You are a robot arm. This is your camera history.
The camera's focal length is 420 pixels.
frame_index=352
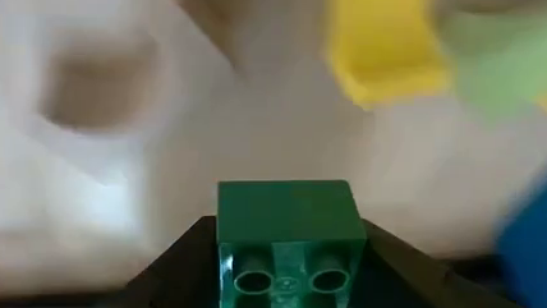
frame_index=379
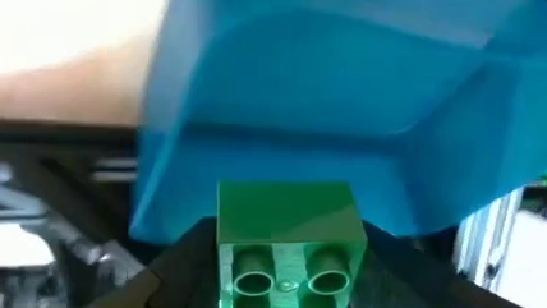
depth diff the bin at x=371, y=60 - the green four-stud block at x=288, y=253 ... 5.1 inches
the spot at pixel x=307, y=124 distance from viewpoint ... 9.6 inches
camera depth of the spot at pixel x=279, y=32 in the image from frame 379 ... 7.2 inches
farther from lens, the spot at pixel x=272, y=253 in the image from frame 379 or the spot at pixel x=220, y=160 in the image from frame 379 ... the spot at pixel x=220, y=160 in the image from frame 379
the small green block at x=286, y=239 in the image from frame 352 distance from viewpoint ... 3.2 inches
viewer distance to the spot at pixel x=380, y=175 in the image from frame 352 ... 8.3 inches
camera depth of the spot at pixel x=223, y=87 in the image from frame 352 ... 6.1 inches
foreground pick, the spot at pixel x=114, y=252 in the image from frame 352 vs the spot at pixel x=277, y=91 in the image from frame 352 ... the spot at pixel x=277, y=91 in the image from frame 352
